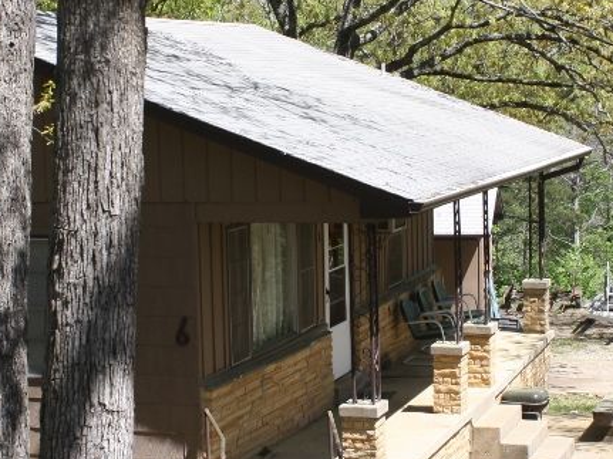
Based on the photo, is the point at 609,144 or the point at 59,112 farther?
the point at 609,144

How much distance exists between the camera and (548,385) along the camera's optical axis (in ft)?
64.6

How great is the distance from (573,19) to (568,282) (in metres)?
15.6

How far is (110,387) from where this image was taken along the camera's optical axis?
5.81 meters

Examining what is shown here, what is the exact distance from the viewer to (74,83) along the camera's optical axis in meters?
5.81

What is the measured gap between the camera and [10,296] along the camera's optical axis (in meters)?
9.23

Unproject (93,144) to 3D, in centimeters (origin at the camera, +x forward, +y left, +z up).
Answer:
(581, 92, 37)

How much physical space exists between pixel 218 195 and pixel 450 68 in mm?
15324

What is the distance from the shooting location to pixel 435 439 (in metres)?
12.0

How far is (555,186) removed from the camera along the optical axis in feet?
132

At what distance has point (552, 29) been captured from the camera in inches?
835

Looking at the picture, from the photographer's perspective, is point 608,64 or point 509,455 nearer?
point 509,455

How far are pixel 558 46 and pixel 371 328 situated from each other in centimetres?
1288

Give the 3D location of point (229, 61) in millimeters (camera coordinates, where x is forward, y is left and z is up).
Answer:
(13589, 779, 1702)

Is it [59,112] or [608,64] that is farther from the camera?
[608,64]

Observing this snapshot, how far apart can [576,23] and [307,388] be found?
375 inches

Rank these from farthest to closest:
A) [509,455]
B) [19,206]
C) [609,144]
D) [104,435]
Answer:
[609,144], [509,455], [19,206], [104,435]

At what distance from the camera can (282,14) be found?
25.6m

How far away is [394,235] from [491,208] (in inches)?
135

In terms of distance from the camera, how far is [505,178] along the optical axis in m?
13.1

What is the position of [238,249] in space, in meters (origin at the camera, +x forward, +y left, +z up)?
(11.83, 0.60, -0.17)

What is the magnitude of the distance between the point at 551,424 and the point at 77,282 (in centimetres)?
1147

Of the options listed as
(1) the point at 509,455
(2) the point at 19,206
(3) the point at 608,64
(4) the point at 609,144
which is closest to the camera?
(2) the point at 19,206
